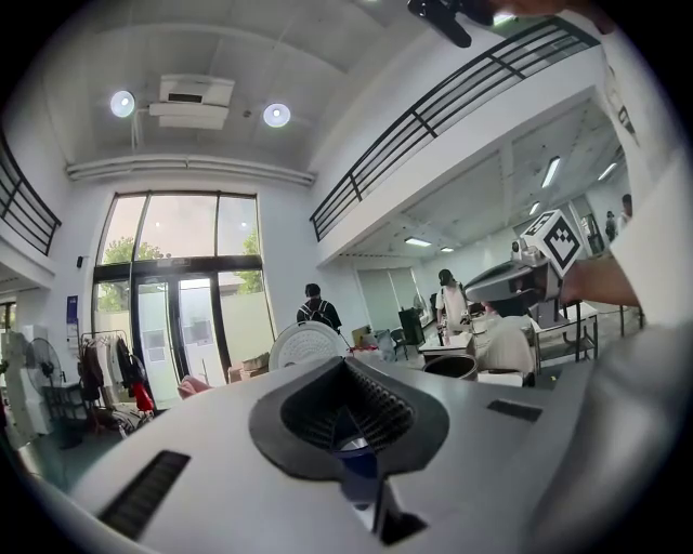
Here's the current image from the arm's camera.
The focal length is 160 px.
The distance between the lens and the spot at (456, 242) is five hundred two centimetres.
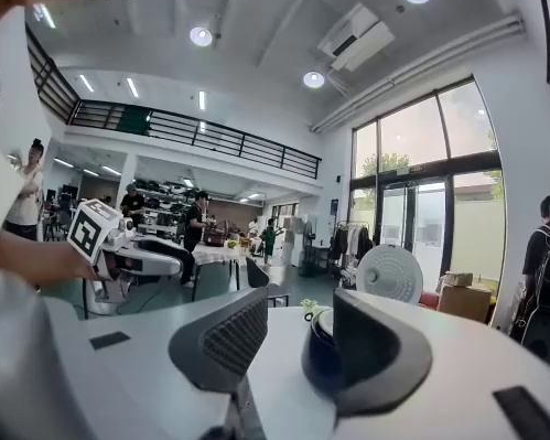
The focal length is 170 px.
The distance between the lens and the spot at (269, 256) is six hundred twenty-four centimetres.
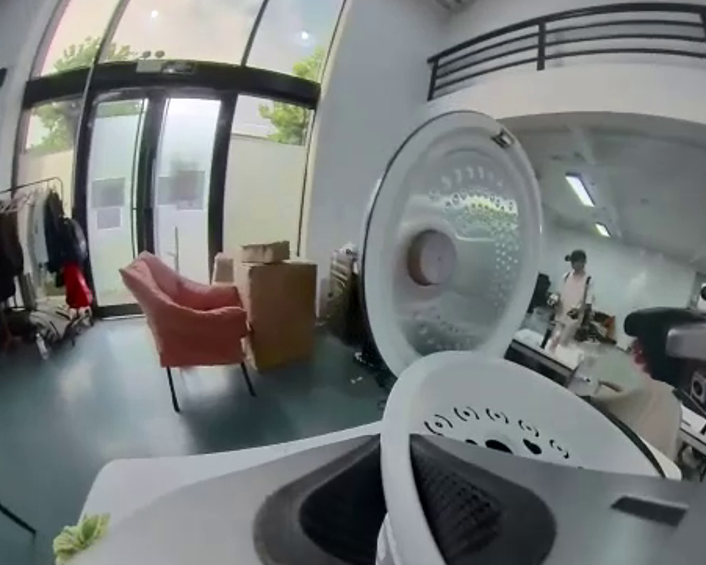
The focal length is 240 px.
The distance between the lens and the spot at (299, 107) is two hundred fifty-two centimetres.
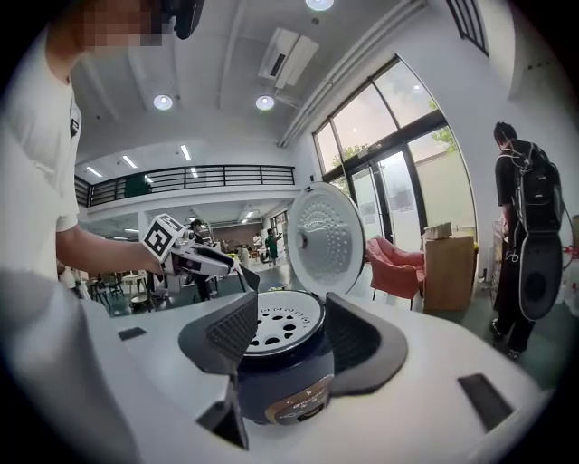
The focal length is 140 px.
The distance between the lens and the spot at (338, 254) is twenty-five centimetres.
